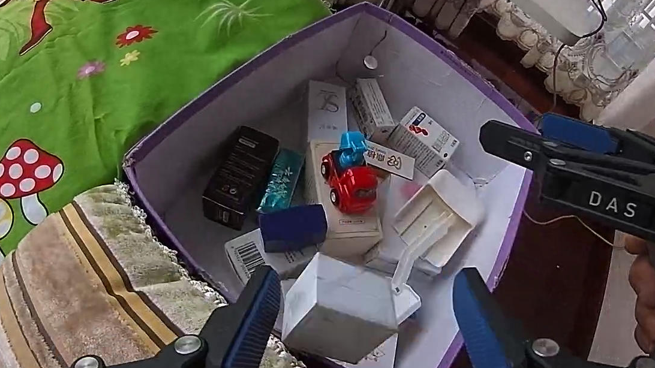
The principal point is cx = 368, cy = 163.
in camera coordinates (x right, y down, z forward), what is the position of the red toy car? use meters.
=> [-0.006, 0.006, 0.281]
